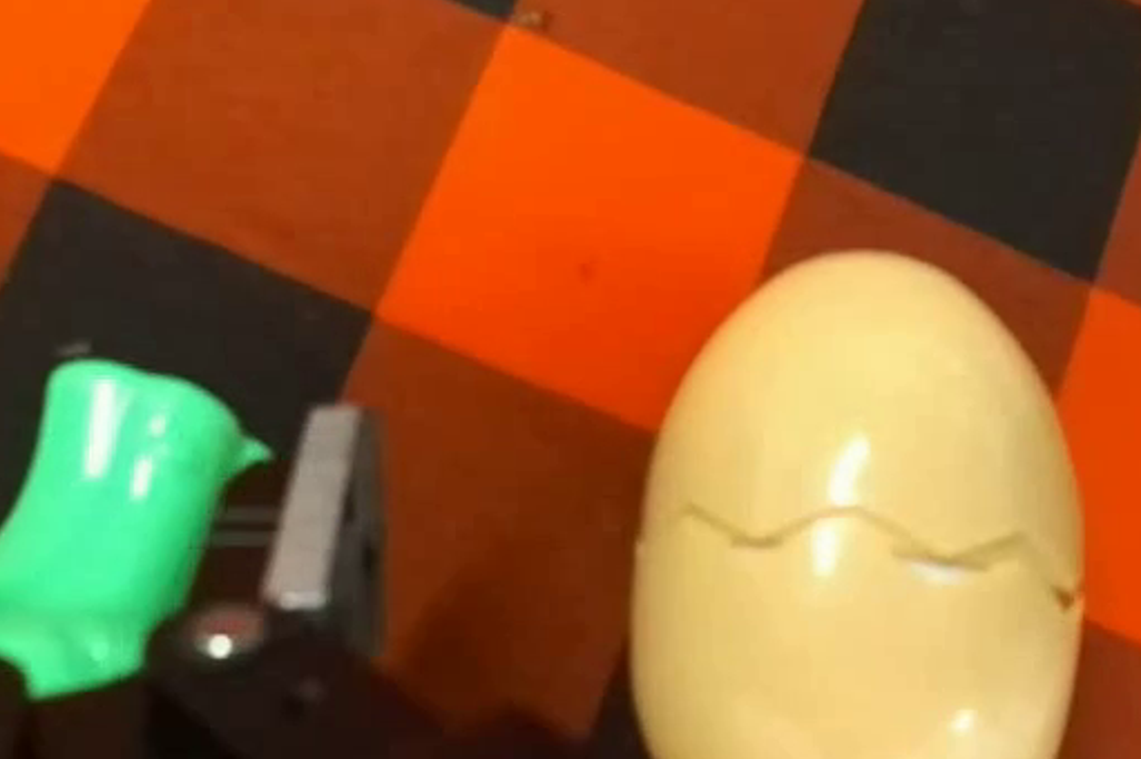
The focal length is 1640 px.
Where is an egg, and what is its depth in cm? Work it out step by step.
Position in the image: (860, 548)
Opposite edges: (635, 554), (1084, 554)
Span in the image = 1084 - 635 = 449 px
Real span ≈ 4.4 cm
Distance from the camera = focal length · real span / span in the image = 1640 · 4.4 / 449 = 16.1 cm
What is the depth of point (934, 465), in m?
0.158
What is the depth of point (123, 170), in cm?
19.7
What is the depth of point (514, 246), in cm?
20.2
